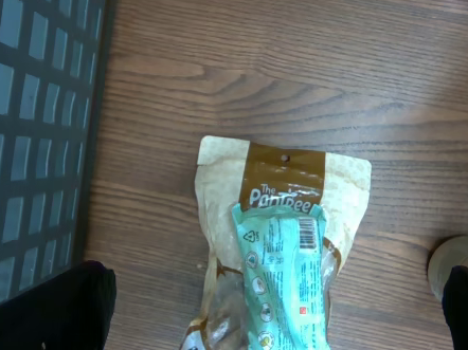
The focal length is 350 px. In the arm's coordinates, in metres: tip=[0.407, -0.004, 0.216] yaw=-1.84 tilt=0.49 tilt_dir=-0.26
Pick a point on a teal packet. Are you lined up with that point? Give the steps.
Teal packet: pixel (280, 233)
Where the gripper would land: (275, 211)
Gap right in the picture: about 0.004 m
Gap up in the picture: about -0.017 m
Picture right, in the arm's axes = (cos(yaw), sin(yaw)) = (cos(-1.84), sin(-1.84)) = (-0.266, -0.964)
Picture up, in the arm's axes = (-sin(yaw), cos(yaw)) = (0.964, -0.266)
Move = gap right * picture right + gap up * picture up = 0.004 * (-0.266, -0.964) + (-0.017) * (0.964, -0.266) = (-0.017, 0.001) m
New position = tip + move = (0.407, -0.004) + (-0.017, 0.001) = (0.390, -0.003) m
Distance to move = sqrt((-0.017)^2 + 0.001^2) = 0.017 m
Lined up (within 0.02 m)? 0.017 < 0.02, so yes
